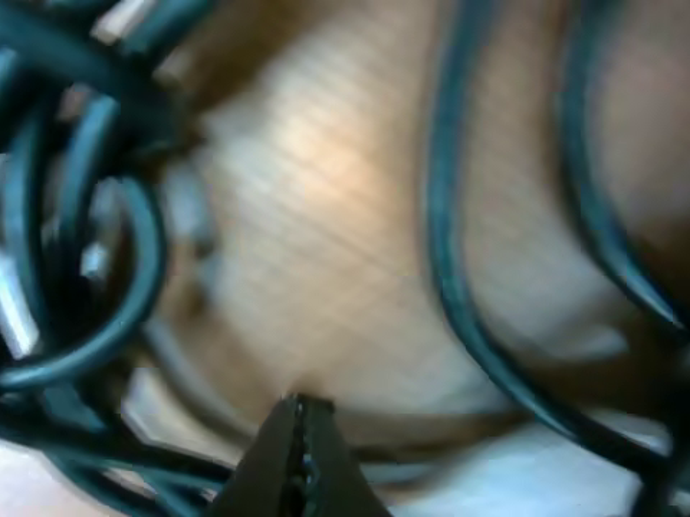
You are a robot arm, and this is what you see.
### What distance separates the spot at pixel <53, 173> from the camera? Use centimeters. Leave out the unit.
7.9

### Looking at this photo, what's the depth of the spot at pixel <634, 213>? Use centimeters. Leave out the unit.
8.1

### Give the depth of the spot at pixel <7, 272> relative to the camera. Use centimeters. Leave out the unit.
9.0

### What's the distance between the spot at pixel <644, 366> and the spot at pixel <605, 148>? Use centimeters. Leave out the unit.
4.3

